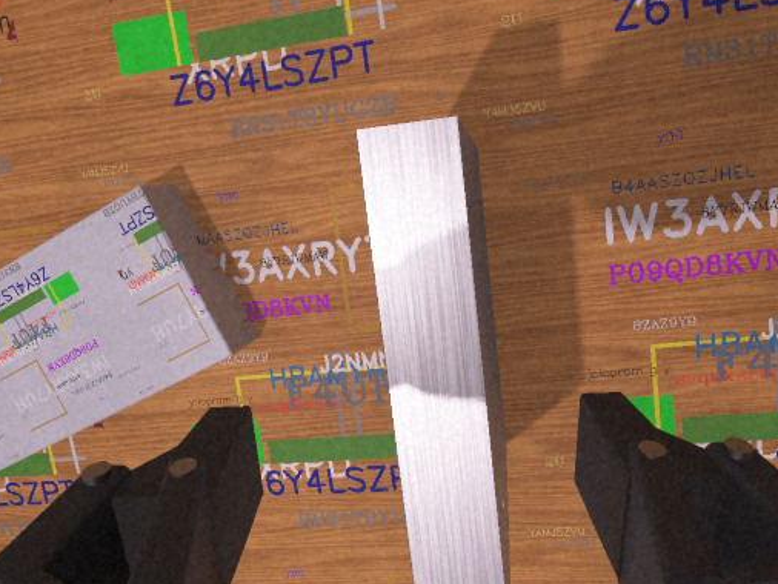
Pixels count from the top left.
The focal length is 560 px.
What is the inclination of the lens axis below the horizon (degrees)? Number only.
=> 74
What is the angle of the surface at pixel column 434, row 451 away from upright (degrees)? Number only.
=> 90
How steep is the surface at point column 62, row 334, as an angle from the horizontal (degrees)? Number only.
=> 0
